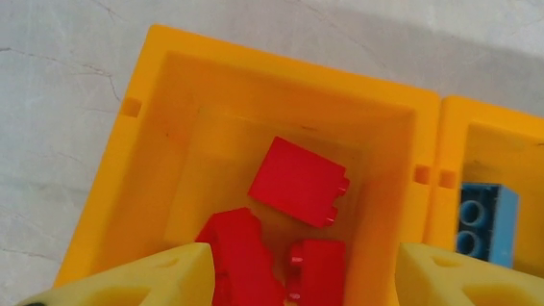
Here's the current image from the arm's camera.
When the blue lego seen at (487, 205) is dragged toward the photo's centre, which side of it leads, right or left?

left

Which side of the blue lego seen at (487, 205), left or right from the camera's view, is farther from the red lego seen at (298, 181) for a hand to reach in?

right

